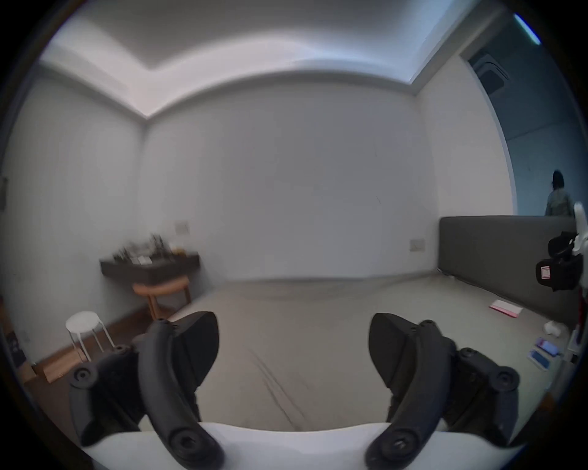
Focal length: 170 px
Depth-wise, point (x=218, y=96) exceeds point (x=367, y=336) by 0.71 m.
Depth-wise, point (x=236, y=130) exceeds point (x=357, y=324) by 0.63 m.
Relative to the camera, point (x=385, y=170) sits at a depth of 1.32 m.
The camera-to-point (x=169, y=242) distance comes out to 1.51 m.
